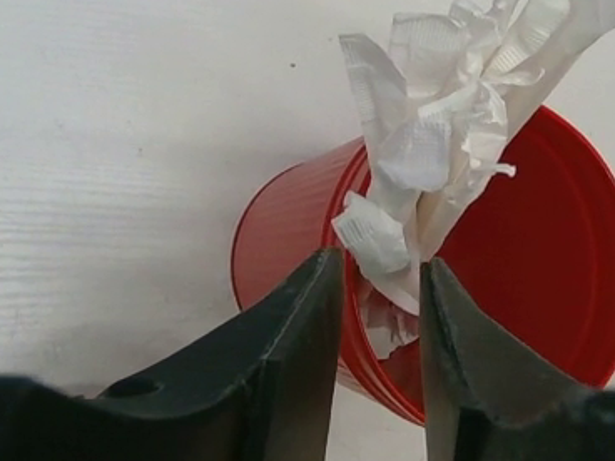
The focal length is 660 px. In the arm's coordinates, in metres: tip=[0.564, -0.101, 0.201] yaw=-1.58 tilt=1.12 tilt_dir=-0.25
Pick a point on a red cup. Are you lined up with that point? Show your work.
Red cup: at (543, 251)
Where the gripper would land if it went straight down: (378, 268)
Offset right in the image ≈ 0.097 m
Offset up in the image ≈ 0.013 m
Image right, in the arm's axes = (cos(yaw), sin(yaw)) = (cos(-1.58), sin(-1.58)) = (-0.009, -1.000)
Image up, in the arm's axes = (-sin(yaw), cos(yaw)) = (1.000, -0.009)
Move = offset right × image right + offset up × image up = 0.097 × (-0.009, -1.000) + 0.013 × (1.000, -0.009) = (0.012, -0.097) m
New position = tip + move = (0.564, -0.101) + (0.012, -0.097) = (0.576, -0.198) m
Length of the move = √(0.012² + (-0.097)²) = 0.098 m
Lined up (within 0.02 m)? 0.098 ≥ 0.02, so no
